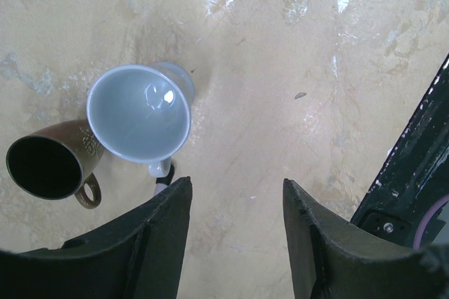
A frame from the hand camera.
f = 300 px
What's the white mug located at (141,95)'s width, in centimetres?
8.4 centimetres
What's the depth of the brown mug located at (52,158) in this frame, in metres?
0.313 metres
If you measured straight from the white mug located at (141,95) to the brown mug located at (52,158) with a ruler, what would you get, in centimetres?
11.8 centimetres
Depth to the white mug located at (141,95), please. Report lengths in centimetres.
31.0 centimetres
